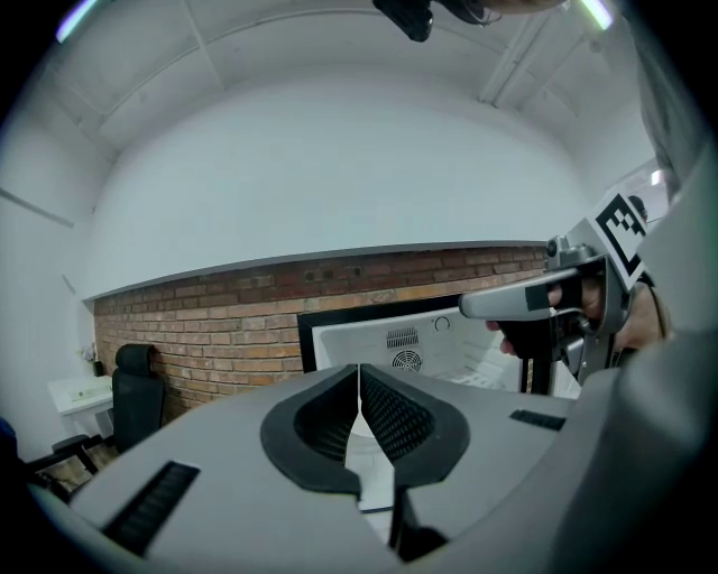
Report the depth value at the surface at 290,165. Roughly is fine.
58 cm.
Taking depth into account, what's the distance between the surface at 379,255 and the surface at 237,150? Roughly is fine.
85 cm.
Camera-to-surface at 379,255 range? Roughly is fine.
69 cm.
